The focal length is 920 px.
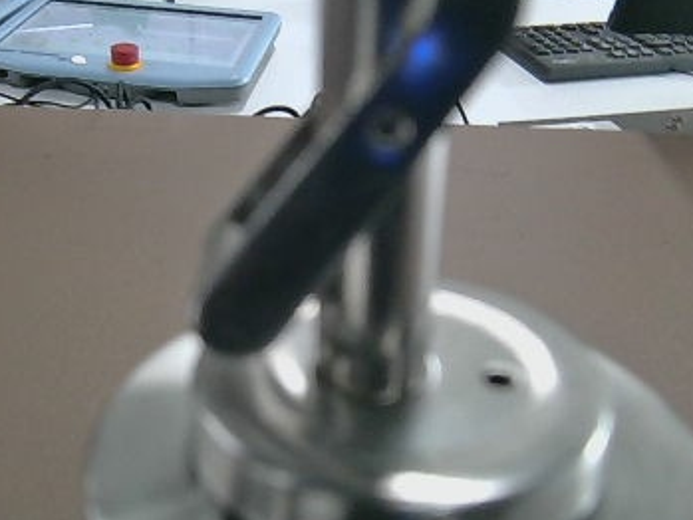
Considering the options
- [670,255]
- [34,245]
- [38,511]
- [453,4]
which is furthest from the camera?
[670,255]

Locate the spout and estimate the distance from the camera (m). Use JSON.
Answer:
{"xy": [360, 130], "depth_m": 0.110}

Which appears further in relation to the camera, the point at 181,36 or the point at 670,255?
the point at 181,36

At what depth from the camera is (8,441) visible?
0.38m

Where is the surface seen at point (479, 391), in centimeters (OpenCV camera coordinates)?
(1.9, 1.9, 13.1)

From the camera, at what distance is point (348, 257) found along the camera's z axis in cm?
12.3

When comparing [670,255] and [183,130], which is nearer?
[670,255]

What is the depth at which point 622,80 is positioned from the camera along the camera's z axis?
1.08 m

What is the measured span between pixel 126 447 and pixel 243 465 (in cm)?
2.4

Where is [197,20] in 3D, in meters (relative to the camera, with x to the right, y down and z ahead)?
(-0.172, -0.276, 1.064)

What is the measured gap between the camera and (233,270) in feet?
0.39

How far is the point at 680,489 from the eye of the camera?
135 mm

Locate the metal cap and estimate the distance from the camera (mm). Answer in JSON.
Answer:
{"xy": [400, 489], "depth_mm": 114}

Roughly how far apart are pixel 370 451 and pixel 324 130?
42 mm

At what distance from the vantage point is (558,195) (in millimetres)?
612

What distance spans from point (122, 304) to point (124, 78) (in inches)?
19.07

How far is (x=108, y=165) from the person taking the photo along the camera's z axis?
596 millimetres

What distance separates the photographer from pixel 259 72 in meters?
0.98

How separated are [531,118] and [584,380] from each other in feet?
2.84
